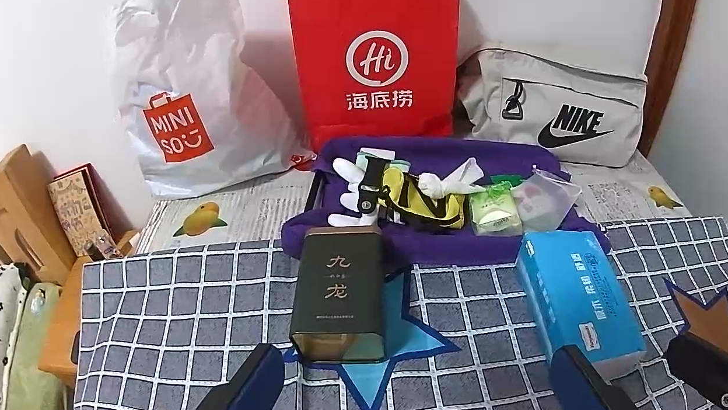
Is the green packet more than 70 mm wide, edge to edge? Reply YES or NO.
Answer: NO
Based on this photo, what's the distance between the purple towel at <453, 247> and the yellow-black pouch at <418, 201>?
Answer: 76 mm
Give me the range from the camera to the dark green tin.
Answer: 300 mm
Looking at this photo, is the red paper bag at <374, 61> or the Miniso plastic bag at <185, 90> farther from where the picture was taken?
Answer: The red paper bag
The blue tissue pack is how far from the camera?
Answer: 310 mm
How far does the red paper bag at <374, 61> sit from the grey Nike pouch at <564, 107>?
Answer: 298 mm
